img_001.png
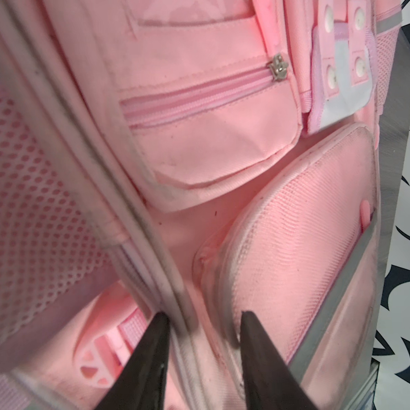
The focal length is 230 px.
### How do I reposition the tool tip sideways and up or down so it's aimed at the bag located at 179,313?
left by 0.8 cm / up by 1.2 cm

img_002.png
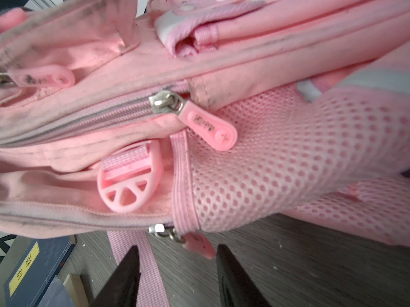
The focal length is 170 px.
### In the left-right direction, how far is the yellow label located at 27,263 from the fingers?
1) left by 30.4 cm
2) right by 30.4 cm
1

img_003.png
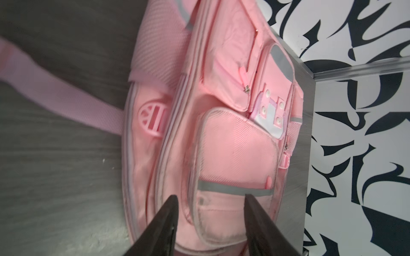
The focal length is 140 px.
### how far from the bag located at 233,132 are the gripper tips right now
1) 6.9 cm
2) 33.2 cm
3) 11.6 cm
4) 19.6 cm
3

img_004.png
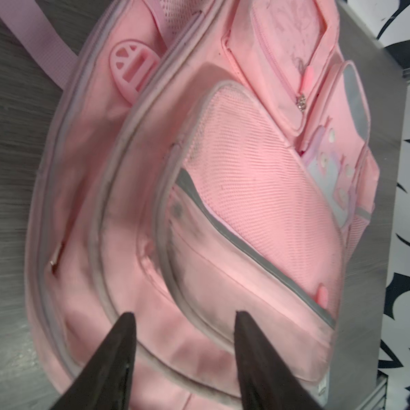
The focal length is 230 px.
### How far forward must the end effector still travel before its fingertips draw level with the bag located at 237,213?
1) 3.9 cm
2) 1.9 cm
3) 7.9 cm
3

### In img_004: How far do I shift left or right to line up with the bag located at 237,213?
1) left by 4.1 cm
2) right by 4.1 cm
2

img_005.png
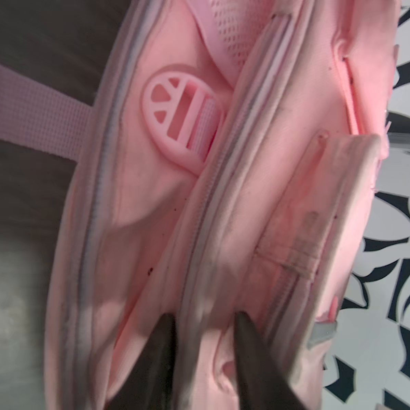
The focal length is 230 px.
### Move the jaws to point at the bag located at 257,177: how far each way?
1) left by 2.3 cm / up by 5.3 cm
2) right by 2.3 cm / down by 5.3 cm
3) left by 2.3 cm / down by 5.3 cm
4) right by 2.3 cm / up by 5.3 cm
4

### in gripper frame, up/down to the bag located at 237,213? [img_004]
up by 0.5 cm

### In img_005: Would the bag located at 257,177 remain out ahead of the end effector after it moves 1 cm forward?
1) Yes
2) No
1

